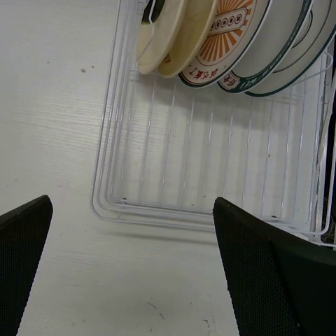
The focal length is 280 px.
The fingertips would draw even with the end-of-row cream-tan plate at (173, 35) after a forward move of 0.26 m.
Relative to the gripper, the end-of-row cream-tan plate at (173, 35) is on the right.
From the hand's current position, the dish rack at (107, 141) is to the left.
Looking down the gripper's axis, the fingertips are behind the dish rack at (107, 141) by 0.22 m.
